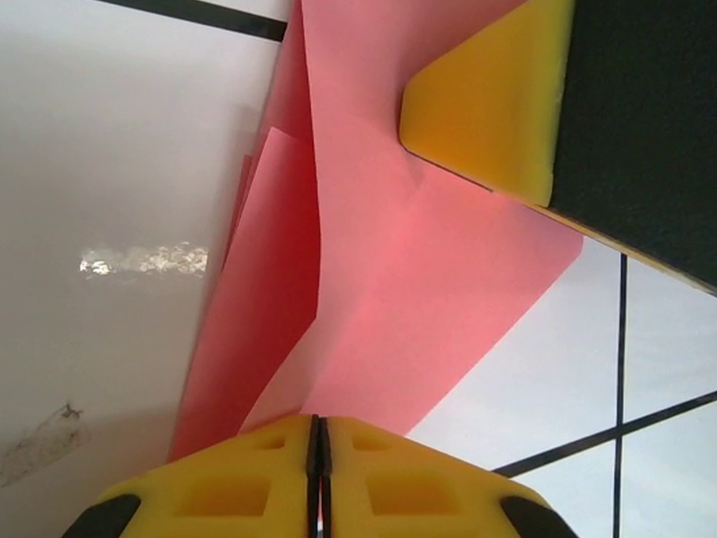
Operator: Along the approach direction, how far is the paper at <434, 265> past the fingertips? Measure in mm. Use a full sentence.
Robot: The paper at <434, 265> lies ahead of the gripper tips, along the gripper axis, by 37 millimetres.
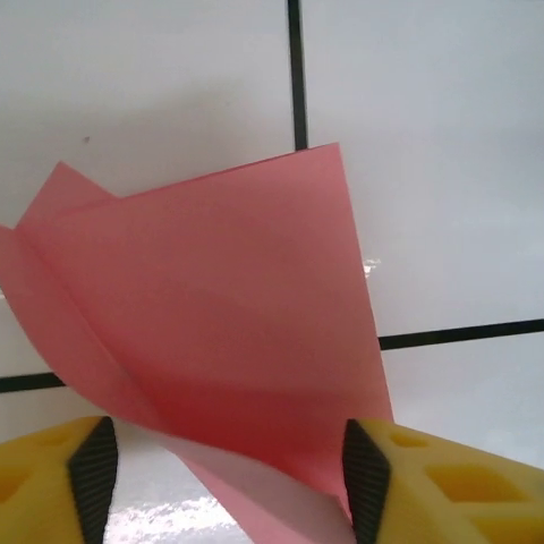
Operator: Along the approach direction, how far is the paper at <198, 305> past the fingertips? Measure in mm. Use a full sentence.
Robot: The paper at <198, 305> lies ahead of the gripper tips, along the gripper axis, by 29 millimetres.
